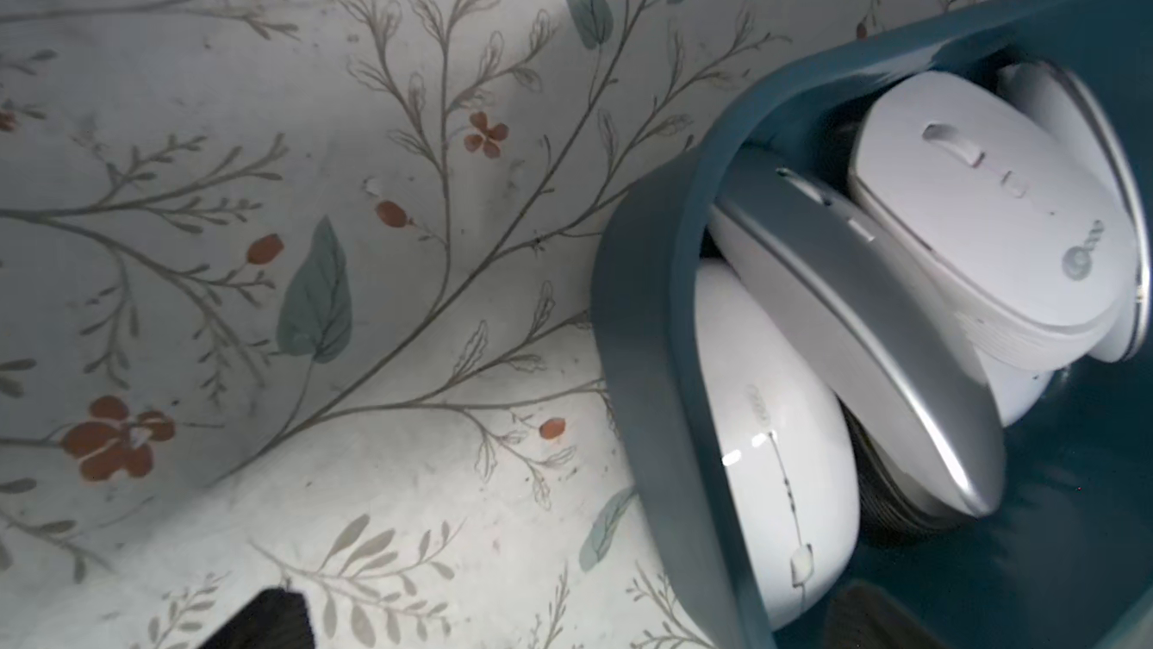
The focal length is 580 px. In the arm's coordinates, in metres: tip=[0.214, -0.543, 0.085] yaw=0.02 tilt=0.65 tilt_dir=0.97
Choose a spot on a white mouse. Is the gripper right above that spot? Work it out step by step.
White mouse: at (776, 411)
Where the gripper would land: (459, 499)
Error right in the image ≈ 0.067 m
Error up in the image ≈ 0.025 m
Image right, in the arm's axes = (cos(yaw), sin(yaw)) = (cos(0.02), sin(0.02)) = (1.000, 0.020)
Image up, in the arm's axes = (-sin(yaw), cos(yaw)) = (-0.020, 1.000)
Move = error right · image right + error up · image up = 0.067 · (1.000, 0.020) + 0.025 · (-0.020, 1.000) = (0.067, 0.026) m
Goal = tip + move = (0.214, -0.543) + (0.067, 0.026) = (0.281, -0.517) m
Distance to move = √(0.067² + 0.026²) = 0.072 m
Lined up (within 0.02 m)? 0.072 ≥ 0.02, so no
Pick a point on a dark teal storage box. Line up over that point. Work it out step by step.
Dark teal storage box: at (1143, 447)
Where the gripper would land: (459, 499)
Error right in the image ≈ 0.234 m
Error up in the image ≈ 0.002 m
Image right, in the arm's axes = (cos(yaw), sin(yaw)) = (cos(0.02), sin(0.02)) = (1.000, 0.020)
Image up, in the arm's axes = (-sin(yaw), cos(yaw)) = (-0.020, 1.000)
Move = error right · image right + error up · image up = 0.234 · (1.000, 0.020) + 0.002 · (-0.020, 1.000) = (0.234, 0.007) m
Goal = tip + move = (0.214, -0.543) + (0.234, 0.007) = (0.448, -0.536) m
Distance to move = √(0.234² + 0.007²) = 0.234 m
Already lined up (within 0.02 m)? 0.234 ≥ 0.02, so no
